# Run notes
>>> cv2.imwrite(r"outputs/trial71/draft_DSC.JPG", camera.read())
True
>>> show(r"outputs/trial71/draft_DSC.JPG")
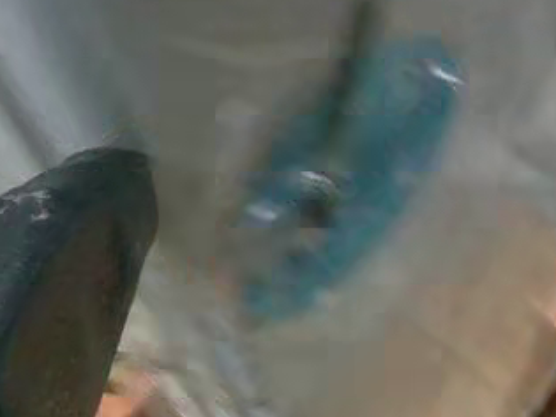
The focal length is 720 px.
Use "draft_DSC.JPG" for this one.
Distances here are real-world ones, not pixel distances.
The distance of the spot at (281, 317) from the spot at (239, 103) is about 58 mm.
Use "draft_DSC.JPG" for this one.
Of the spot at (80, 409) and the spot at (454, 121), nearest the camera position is the spot at (80, 409).
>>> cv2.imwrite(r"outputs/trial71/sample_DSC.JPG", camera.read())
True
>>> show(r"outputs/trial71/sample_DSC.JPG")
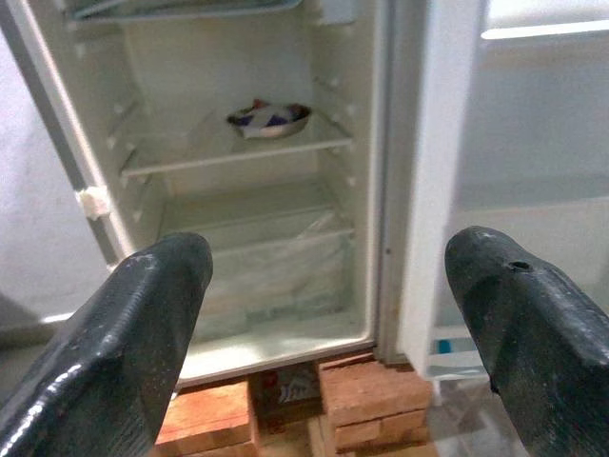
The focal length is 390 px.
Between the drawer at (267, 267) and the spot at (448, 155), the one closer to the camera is the spot at (448, 155).
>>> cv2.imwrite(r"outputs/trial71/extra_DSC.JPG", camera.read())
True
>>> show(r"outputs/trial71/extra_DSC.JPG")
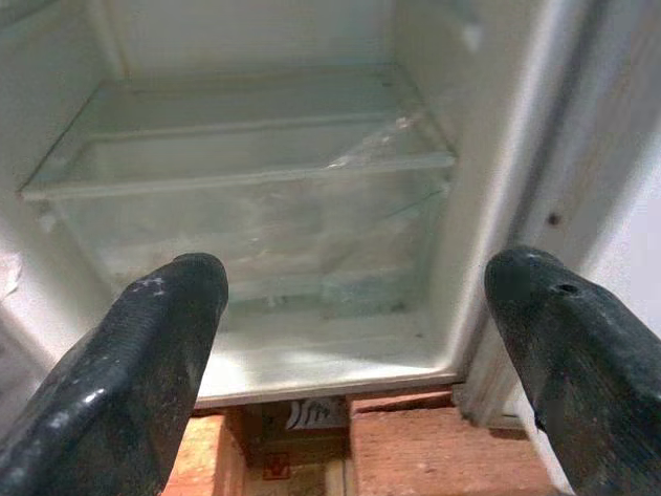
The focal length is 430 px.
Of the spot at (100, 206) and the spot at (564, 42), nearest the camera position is the spot at (564, 42).
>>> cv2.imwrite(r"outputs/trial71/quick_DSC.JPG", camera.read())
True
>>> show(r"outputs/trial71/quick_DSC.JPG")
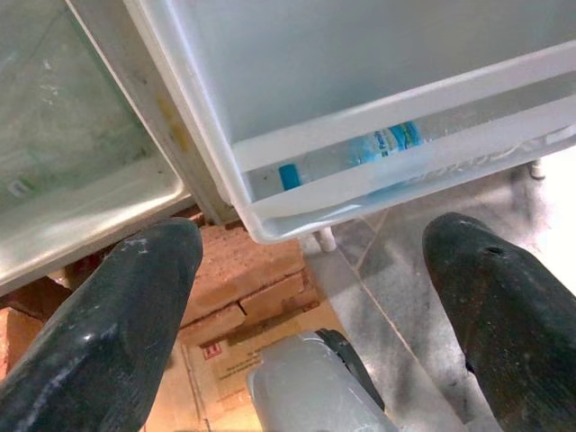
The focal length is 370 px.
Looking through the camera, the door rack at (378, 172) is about 307 mm away.
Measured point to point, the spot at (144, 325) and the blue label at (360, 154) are 264 mm apart.
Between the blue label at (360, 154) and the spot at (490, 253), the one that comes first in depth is the spot at (490, 253).
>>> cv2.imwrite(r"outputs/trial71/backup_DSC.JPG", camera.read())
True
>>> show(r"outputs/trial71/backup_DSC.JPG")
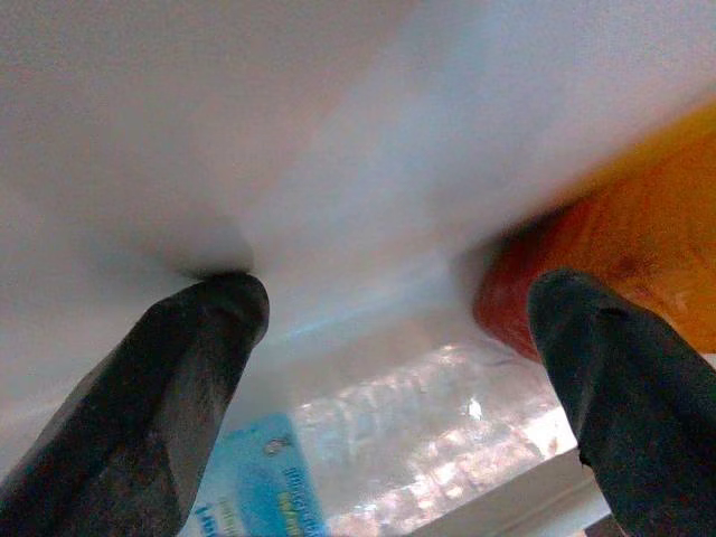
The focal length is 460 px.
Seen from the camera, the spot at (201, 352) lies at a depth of 70 mm.
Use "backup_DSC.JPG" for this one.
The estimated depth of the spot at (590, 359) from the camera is 76 mm.
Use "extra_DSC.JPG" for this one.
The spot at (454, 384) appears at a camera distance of 488 mm.
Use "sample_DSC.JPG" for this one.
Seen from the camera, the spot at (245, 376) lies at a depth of 828 mm.
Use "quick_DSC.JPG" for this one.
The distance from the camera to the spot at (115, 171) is 491 mm.
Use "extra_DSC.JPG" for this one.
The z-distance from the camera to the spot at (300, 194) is 395 mm.
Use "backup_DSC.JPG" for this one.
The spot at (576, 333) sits 81 mm from the camera.
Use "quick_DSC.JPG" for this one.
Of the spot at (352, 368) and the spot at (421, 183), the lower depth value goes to the spot at (352, 368).
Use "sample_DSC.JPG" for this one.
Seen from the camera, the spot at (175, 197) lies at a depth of 936 mm.
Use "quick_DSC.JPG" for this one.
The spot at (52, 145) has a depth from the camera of 436 mm.
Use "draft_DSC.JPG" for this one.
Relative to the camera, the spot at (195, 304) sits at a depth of 126 mm.
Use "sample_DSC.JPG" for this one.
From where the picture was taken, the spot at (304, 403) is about 979 mm away.
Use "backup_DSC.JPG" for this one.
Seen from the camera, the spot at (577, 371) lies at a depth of 78 mm.
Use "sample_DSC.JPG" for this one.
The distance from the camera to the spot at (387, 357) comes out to 807 mm.
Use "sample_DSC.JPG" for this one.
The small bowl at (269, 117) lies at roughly 710 mm from the camera.
